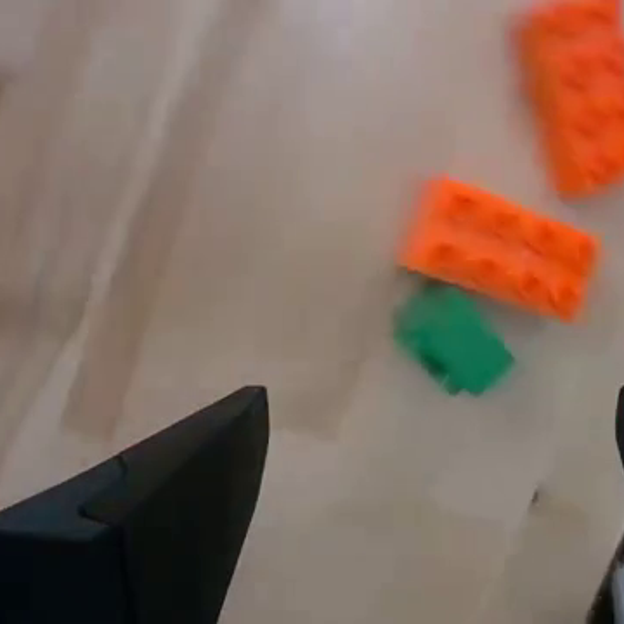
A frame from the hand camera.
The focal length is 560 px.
What's the forward offset of the green block from the fingertips along the tool axis (centimetres)? Use a full sentence.
To be level with the green block, the gripper must still advance 7.4 cm.
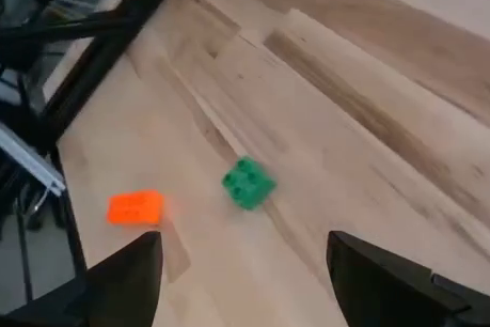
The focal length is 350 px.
What's the forward offset of the orange block from the fingertips along the tool axis (centimetres)? Use a full sentence.
To be level with the orange block, the gripper must still advance 23.5 cm.
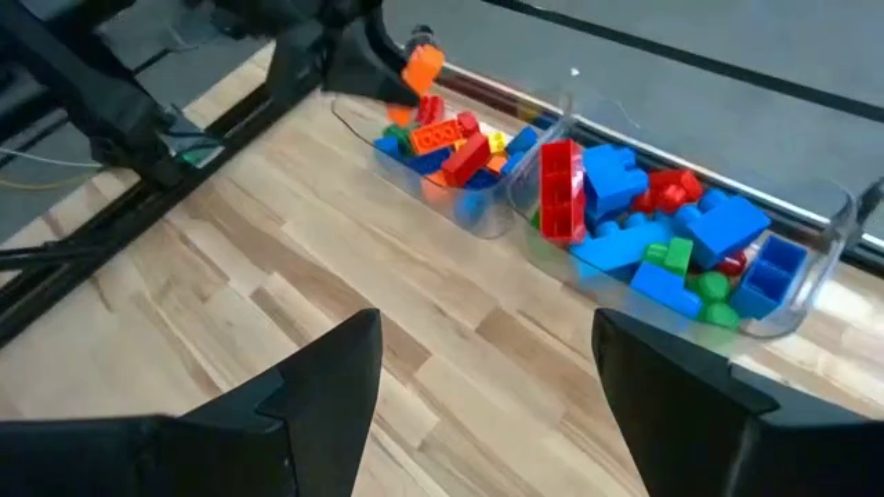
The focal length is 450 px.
What's the forward offset of the red block @ (x=467, y=160) from the fingertips along the tool axis (centimetres)? Use a full sentence.
To be level with the red block @ (x=467, y=160), the gripper must still advance 43.2 cm.
